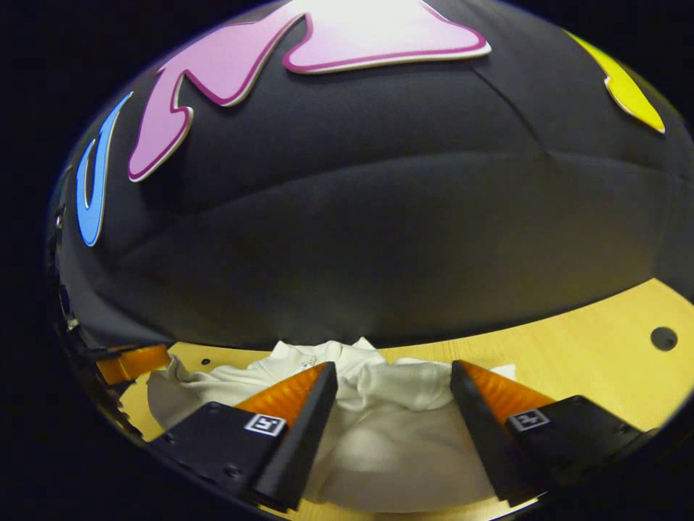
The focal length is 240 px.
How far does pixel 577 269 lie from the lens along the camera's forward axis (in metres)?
0.20

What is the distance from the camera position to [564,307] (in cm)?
25.8

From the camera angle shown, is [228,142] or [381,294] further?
[381,294]

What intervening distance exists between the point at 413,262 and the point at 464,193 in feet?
0.31

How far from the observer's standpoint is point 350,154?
0.16 metres

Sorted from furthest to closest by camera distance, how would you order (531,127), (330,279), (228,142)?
1. (330,279)
2. (228,142)
3. (531,127)

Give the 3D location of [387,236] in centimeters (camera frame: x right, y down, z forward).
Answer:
(3.7, -2.5, 21.0)

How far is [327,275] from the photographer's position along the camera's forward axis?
253mm

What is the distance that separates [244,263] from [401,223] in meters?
0.18

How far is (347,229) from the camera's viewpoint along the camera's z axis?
0.21m

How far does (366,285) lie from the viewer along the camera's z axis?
10.11 inches

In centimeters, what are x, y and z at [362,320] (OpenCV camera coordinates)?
(1.9, 9.2, 30.1)

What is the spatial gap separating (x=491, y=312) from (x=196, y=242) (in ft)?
1.33

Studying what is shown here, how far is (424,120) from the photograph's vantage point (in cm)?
13.4

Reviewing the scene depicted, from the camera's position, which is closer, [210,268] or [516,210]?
[516,210]

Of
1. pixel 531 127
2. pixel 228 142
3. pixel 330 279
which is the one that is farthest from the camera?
pixel 330 279

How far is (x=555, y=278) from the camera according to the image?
0.22 m

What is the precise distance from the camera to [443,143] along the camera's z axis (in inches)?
5.65

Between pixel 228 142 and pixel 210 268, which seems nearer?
pixel 228 142

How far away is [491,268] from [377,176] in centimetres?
16.7

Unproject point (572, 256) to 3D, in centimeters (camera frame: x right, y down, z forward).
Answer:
(28.3, -0.9, 19.0)

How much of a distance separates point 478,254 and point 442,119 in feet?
0.50

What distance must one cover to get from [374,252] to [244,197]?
0.460 ft
